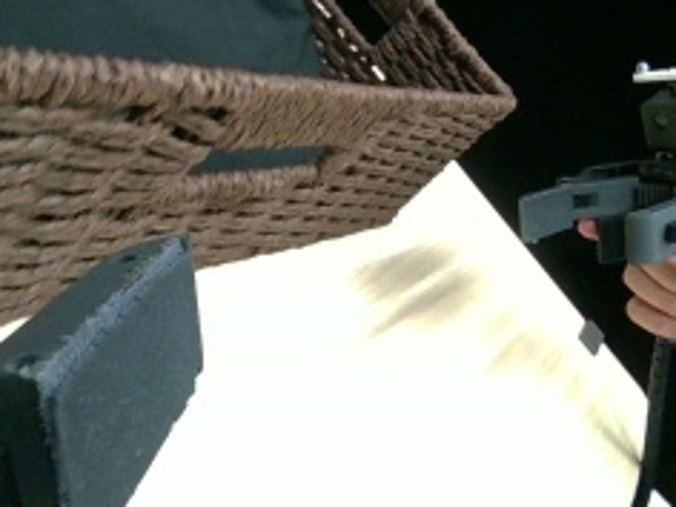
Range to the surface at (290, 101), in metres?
0.193 m
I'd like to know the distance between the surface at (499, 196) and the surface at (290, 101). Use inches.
49.5 in
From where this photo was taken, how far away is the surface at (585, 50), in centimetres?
120.9 cm
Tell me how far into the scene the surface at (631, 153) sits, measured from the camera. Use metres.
1.203 m
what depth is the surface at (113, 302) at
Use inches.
2.9 in
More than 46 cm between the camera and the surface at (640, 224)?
no
